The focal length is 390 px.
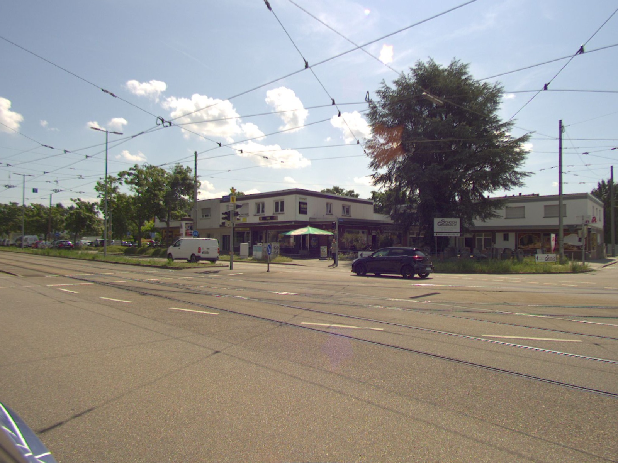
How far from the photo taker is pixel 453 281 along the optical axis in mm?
17367

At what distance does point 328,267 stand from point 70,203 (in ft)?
206

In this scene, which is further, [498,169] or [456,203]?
[456,203]

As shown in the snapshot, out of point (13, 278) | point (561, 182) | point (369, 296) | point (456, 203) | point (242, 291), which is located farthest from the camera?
point (456, 203)

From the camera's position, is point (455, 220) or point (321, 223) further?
point (321, 223)

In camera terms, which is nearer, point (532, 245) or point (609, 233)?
point (532, 245)

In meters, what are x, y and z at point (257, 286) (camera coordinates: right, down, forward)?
(-1.86, 1.96, 14.03)

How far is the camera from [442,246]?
119ft

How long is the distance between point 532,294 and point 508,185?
23.4m

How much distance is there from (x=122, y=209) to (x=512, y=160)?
44.5 meters

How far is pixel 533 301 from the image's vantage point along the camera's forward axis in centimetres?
1071

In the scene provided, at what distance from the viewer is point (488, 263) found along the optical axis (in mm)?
29182

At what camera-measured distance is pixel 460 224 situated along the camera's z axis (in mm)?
34542

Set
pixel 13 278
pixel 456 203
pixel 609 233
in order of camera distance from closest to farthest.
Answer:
pixel 13 278 < pixel 456 203 < pixel 609 233

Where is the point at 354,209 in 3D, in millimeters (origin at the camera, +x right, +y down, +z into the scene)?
(5568, -2640, 47106)

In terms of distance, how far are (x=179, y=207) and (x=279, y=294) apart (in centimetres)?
3874

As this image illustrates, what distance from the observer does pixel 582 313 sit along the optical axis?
8.70 m

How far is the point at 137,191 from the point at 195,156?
400 inches

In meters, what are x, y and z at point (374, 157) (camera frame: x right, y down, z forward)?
(6.10, -6.66, 35.79)

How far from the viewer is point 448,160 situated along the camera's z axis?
3191 cm

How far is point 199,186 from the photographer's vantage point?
1806 inches

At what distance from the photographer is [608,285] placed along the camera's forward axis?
15.9 meters

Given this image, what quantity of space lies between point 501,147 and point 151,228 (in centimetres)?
4781
